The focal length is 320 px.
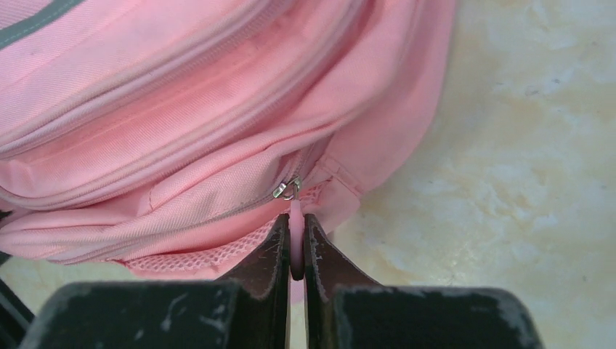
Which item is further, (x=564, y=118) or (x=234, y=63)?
(x=564, y=118)

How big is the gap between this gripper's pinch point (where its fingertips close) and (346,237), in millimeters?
80

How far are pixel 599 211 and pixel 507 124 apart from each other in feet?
0.231

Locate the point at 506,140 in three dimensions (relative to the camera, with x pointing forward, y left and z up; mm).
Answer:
(190, -121, 22)

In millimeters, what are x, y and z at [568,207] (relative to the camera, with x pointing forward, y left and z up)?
(182, -153, -18)

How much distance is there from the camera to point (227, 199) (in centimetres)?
14.4

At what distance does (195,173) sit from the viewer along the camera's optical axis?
0.146 meters

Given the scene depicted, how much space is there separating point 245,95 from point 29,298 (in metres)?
0.339

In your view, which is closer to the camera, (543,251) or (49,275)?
(543,251)

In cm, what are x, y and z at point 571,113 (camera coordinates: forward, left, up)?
(18.0, -15.3, 3.7)

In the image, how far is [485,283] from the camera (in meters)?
0.196

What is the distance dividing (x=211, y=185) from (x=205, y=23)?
7.1cm

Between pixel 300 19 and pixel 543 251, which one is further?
pixel 543 251

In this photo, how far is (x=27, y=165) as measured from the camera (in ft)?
0.533

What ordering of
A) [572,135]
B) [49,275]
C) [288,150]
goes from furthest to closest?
[49,275] → [572,135] → [288,150]

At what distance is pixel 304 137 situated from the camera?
0.143m

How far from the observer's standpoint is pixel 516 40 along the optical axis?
0.187 metres

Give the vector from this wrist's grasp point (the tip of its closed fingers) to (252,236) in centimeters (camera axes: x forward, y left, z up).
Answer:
(1.5, 2.5, -1.1)

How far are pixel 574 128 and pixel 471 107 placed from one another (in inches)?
2.26

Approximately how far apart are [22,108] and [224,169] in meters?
0.102

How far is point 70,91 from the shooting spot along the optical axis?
0.146 metres

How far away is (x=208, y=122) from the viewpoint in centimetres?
14.5

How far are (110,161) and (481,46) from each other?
22.0 cm

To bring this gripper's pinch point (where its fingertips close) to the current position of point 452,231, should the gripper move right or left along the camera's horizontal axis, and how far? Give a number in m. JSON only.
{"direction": "right", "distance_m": 0.096}

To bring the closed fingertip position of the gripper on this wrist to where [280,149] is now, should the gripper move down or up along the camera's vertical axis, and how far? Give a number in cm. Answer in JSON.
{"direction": "up", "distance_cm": 3.3}

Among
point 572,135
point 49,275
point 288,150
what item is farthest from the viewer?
point 49,275

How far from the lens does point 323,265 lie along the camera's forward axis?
8.5 cm
